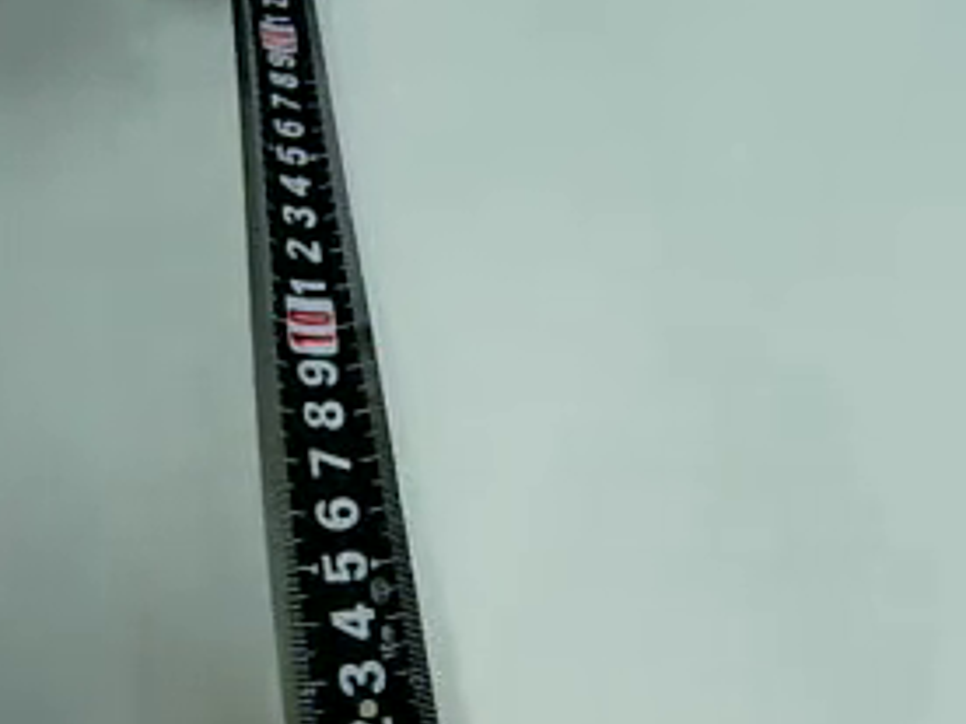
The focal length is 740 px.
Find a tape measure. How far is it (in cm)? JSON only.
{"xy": [351, 624], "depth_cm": 11.6}
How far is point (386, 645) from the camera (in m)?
0.114
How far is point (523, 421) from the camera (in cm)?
15.0
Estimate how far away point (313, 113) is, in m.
0.166
